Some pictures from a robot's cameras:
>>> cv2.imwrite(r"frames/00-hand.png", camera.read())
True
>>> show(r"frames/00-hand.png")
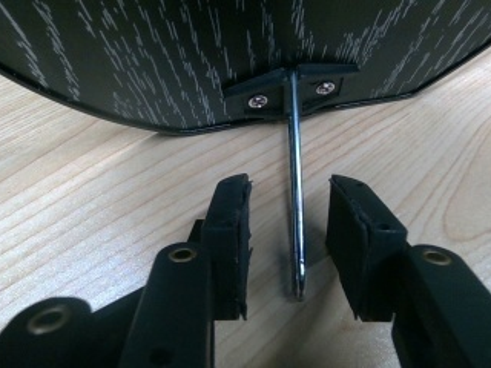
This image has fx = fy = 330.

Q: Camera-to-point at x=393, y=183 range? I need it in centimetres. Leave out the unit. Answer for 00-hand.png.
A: 11.7
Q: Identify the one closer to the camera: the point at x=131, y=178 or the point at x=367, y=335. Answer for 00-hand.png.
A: point at x=367, y=335
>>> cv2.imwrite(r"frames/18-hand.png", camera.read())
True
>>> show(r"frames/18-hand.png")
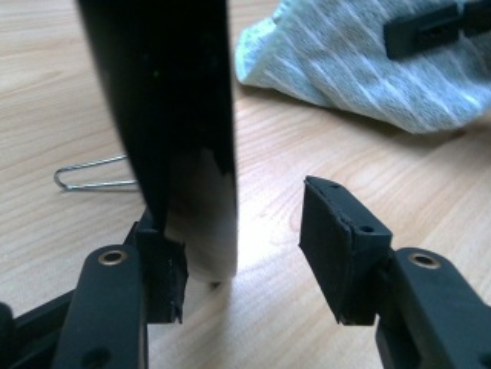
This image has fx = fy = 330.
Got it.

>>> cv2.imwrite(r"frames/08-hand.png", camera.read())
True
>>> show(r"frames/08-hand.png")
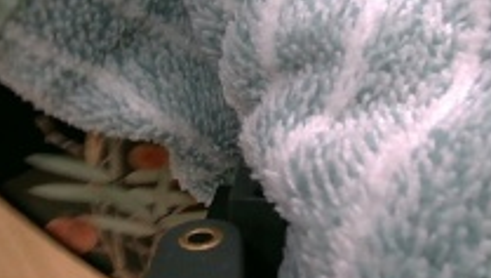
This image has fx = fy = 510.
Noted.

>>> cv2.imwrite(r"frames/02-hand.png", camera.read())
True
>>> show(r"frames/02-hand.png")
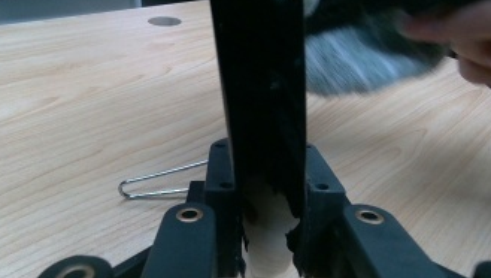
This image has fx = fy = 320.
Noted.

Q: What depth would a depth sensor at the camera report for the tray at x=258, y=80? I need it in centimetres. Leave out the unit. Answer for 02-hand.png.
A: 6.2
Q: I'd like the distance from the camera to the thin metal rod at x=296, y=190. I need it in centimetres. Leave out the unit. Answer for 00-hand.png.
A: 10.8
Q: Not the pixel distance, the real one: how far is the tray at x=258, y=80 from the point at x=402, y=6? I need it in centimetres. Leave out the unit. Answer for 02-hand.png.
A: 13.3
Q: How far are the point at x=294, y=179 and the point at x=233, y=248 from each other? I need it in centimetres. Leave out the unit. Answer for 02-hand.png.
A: 2.5
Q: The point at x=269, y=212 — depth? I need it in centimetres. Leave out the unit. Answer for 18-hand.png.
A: 17.4
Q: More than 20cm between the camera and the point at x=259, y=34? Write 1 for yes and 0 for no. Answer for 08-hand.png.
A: 0
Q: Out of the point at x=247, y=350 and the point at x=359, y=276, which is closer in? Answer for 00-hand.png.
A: point at x=359, y=276
